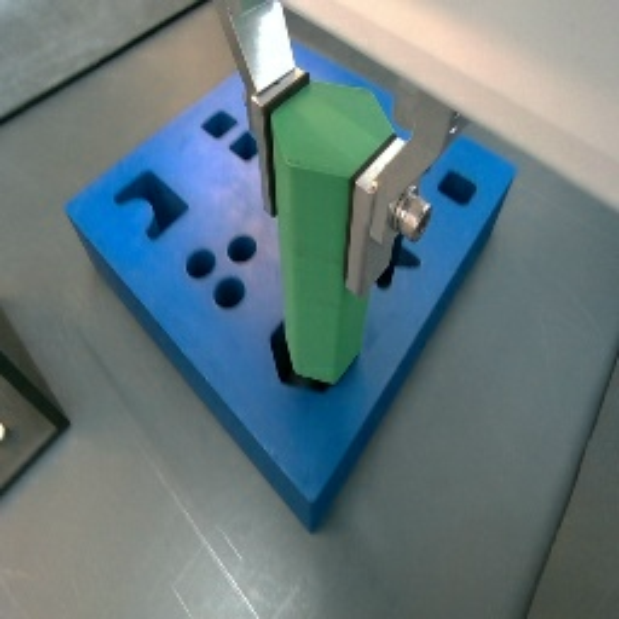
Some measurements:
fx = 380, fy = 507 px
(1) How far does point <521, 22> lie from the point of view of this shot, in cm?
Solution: 6.1 cm, roughly.
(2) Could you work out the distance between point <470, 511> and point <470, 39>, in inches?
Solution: Around 7.9 in, point to point.
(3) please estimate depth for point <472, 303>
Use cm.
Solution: The depth is 27.5 cm.
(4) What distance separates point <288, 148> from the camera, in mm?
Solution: About 118 mm from the camera.
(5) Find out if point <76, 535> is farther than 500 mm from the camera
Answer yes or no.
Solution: no
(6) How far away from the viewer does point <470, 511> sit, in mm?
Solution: Somewhere near 212 mm.
